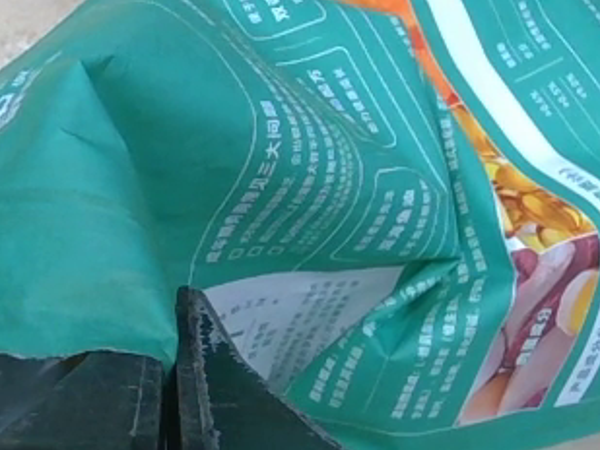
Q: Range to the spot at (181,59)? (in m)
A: 0.156 m
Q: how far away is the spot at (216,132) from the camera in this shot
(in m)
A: 0.157 m
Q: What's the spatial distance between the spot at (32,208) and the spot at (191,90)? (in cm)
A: 4.4 cm
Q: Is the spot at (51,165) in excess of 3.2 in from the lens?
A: yes
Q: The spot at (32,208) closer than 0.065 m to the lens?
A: no
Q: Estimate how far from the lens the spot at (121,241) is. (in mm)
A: 118 mm
